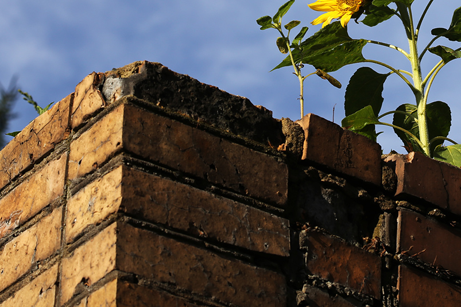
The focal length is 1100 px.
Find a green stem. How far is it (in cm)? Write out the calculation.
Location: (417, 82)
Opposite edges: (409, 6), (428, 156)
Size in pixels = sqrt((428 - 409)**2 + (156 - 6)**2) = 151 px
Actual size ~ 19.4 cm
Distance = focal length * actual size / size in pixels = 1100 * 19.4 / 151 = 141.3 cm
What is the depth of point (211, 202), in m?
1.095
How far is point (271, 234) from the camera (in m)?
1.116
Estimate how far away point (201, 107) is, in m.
1.145
